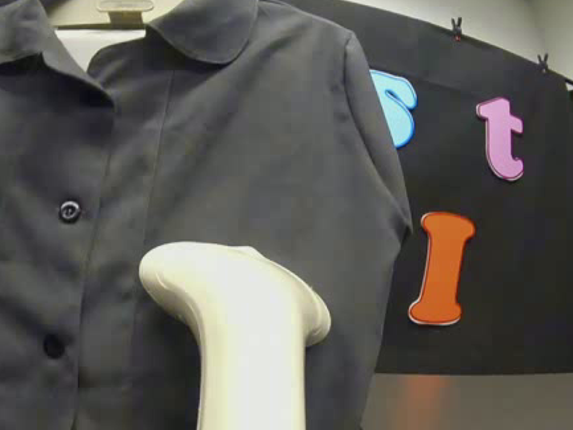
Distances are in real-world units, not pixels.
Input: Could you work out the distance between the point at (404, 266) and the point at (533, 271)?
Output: about 0.452 metres
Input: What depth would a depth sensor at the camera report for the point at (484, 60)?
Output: about 1.255 metres
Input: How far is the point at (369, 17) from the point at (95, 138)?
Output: about 1.182 metres
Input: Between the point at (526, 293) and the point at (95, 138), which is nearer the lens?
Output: the point at (95, 138)
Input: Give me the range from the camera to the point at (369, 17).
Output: about 1.194 metres
